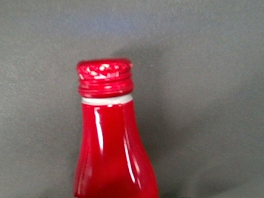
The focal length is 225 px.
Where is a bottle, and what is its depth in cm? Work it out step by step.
Position in the image: (112, 177)
Edges: (78, 161), (150, 161)
Size in pixels = 150 − 78 = 72 px
Real size ≈ 4.0 cm
Depth = focal length × real size ÷ size in pixels = 225 × 4.0 ÷ 72 = 12.5 cm
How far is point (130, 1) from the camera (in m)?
0.124
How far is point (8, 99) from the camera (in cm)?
14.2
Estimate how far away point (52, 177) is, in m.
0.159
